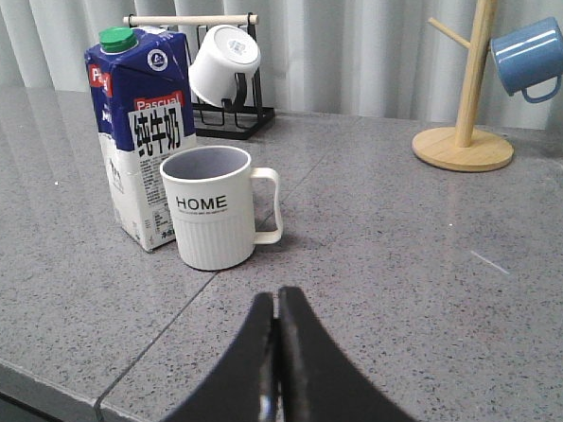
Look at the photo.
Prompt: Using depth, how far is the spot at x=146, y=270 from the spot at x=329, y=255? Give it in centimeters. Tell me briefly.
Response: About 17.6 centimetres apart.

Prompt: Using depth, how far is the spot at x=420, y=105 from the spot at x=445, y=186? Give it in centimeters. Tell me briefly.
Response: About 28.9 centimetres apart.

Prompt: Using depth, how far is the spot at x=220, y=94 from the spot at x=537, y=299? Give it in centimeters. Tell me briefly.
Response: About 49.0 centimetres apart.

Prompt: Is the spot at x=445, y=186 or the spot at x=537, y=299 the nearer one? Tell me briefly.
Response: I'd say the spot at x=537, y=299.

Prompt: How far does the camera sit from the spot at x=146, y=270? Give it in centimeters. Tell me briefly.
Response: About 44.5 centimetres from the camera.

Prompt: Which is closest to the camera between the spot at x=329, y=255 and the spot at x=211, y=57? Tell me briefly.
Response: Looks like the spot at x=329, y=255.

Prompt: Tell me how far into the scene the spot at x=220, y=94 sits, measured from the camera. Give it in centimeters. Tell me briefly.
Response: Depth: 69.0 centimetres.

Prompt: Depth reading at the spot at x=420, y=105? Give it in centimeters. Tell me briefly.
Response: The depth is 80.8 centimetres.

